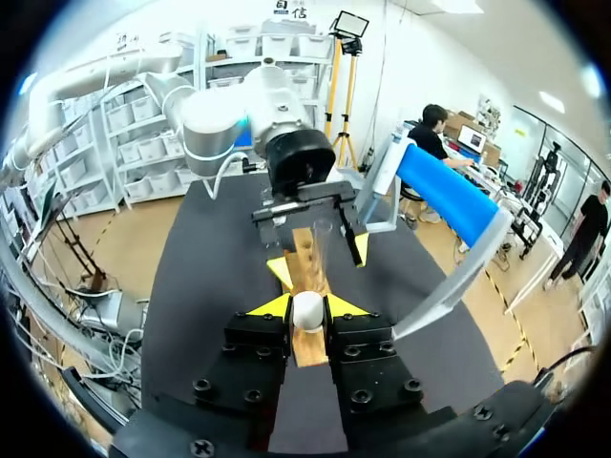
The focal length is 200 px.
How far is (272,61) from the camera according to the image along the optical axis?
117.0cm

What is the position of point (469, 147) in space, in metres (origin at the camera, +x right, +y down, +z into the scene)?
(1.699, -0.803, 1.531)

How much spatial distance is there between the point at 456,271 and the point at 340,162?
2.173 m

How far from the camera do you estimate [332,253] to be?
46.7cm

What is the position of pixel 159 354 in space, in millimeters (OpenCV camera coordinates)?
(-272, 240, 229)

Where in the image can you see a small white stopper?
(308, 310)

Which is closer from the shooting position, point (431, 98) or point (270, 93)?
point (270, 93)

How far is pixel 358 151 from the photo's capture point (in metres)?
2.584

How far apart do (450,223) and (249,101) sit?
1.196 ft

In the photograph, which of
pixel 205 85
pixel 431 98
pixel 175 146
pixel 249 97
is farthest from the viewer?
pixel 431 98

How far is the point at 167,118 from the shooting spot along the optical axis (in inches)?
13.57

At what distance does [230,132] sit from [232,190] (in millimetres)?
395

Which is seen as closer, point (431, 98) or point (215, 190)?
point (215, 190)

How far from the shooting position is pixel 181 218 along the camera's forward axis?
0.524 meters

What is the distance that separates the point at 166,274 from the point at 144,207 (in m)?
2.134

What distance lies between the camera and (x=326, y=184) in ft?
0.828

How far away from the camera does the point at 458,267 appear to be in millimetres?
209

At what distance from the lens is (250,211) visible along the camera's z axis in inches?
22.46
